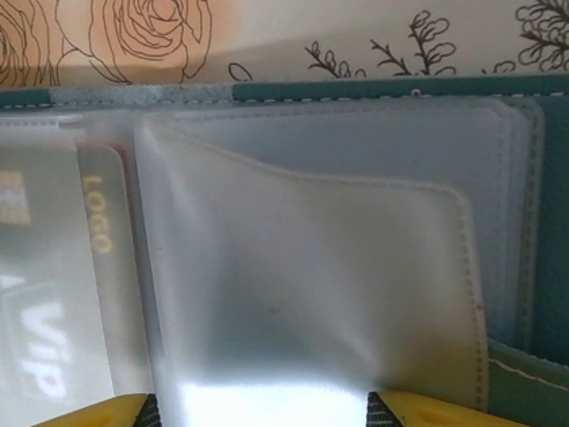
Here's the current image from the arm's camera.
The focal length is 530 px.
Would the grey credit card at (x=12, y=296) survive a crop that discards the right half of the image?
yes

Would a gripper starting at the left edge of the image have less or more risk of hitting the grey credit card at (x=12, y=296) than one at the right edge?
more

